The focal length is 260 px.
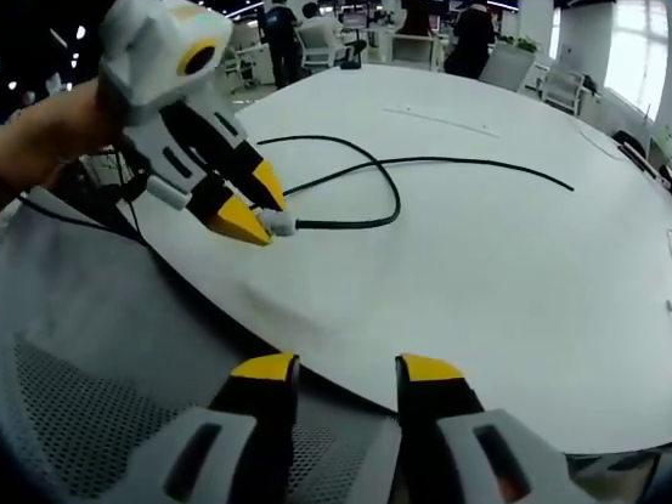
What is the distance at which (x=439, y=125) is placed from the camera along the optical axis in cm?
48.6

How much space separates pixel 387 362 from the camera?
0.212 metres

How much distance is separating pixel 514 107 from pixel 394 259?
76.5 centimetres

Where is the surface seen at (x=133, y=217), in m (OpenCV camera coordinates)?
(-0.414, -0.064, 0.396)

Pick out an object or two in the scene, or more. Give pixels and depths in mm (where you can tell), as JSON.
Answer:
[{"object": "cable", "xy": [449, 160]}, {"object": "gland", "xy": [281, 225], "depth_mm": 180}]

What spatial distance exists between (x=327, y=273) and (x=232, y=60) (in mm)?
4704

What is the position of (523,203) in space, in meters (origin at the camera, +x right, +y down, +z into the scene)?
(0.290, -0.074, 0.315)

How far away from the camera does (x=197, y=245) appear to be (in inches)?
12.97

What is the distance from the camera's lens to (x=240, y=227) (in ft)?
0.519

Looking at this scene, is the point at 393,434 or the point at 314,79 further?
the point at 314,79

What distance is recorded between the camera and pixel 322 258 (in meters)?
0.294

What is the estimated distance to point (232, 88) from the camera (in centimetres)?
365.8

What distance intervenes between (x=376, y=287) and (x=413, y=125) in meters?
0.404

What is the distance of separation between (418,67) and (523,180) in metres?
2.097

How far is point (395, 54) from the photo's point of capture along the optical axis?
1732 millimetres

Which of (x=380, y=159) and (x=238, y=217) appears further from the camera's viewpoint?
(x=380, y=159)

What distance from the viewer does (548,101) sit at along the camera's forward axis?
1.657m

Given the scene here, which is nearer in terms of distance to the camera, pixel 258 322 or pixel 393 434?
pixel 393 434
